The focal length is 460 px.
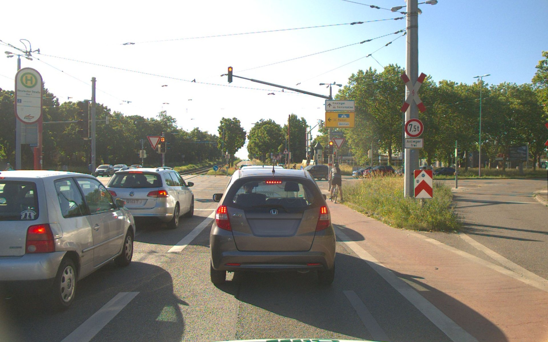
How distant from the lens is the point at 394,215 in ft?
43.4

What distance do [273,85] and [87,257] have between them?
23559 millimetres

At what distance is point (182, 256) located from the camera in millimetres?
8009

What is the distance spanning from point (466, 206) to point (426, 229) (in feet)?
26.9

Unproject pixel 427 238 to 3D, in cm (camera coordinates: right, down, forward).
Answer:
(336, 152, 1041)

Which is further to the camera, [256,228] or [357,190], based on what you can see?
[357,190]

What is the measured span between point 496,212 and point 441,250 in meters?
9.44

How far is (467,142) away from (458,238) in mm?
73455

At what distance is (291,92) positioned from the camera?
83.0 feet

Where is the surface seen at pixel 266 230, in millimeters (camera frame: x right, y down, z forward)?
(-150, 743, 5759)

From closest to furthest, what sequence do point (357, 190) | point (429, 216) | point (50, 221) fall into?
1. point (50, 221)
2. point (429, 216)
3. point (357, 190)

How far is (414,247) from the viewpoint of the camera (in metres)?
9.16

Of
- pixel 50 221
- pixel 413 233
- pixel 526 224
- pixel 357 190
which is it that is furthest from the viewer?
pixel 357 190

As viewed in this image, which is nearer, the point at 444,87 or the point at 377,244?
the point at 377,244

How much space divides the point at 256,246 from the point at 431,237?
20.6ft

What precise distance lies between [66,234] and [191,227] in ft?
23.9

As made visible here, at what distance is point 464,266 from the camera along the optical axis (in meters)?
7.53

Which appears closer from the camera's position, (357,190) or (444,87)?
(357,190)

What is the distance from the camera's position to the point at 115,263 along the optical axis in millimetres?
7221

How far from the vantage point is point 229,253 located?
18.8 ft

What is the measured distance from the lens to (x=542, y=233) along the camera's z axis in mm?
11701

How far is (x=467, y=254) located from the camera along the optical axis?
336 inches

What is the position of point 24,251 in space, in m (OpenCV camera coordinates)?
(-2.39, 0.75, 4.35)
